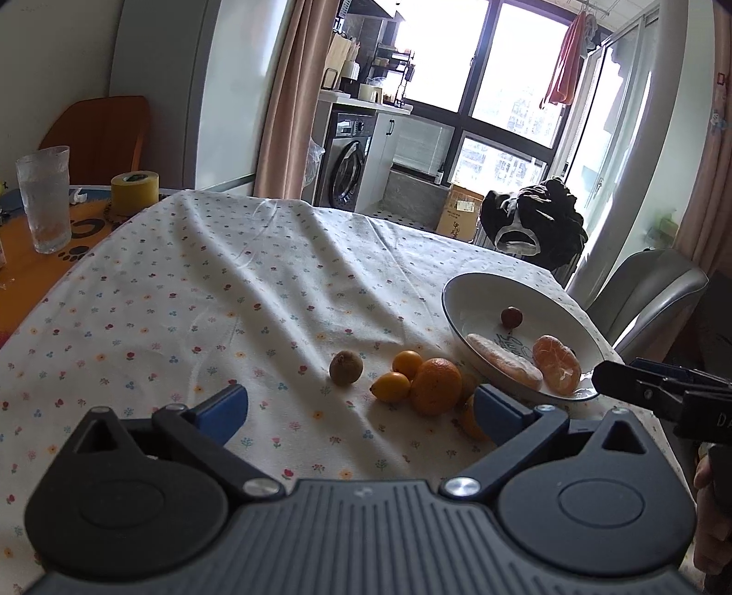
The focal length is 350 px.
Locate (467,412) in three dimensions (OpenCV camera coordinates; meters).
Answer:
(0.076, 0.086, 0.241)

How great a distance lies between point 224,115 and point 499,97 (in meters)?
2.290

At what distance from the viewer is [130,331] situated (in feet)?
0.780

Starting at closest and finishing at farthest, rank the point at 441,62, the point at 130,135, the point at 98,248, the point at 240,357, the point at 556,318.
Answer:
the point at 240,357
the point at 98,248
the point at 556,318
the point at 130,135
the point at 441,62

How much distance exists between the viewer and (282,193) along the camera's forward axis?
4.162ft

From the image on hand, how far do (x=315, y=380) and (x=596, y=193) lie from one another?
5.337 ft

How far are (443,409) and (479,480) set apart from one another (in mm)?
192

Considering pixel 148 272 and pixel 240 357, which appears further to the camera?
pixel 148 272

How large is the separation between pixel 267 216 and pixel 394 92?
2479 millimetres

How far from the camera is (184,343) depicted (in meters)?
0.248

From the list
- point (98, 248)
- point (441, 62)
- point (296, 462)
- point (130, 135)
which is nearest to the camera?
point (296, 462)

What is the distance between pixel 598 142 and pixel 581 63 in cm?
64.0

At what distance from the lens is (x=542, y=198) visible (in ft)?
3.874

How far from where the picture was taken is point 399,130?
2.553 meters

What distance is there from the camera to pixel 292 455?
19.9 cm

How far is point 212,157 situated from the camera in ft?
3.036

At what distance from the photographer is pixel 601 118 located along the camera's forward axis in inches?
59.90

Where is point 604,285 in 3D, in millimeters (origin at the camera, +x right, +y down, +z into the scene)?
(973, -56, 1154)

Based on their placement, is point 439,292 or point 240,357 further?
point 439,292

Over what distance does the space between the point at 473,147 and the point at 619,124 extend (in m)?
1.539

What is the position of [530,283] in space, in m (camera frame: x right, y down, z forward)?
(0.273, -0.024, 0.524)

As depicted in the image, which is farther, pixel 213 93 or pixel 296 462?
pixel 213 93

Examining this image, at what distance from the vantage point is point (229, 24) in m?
0.680
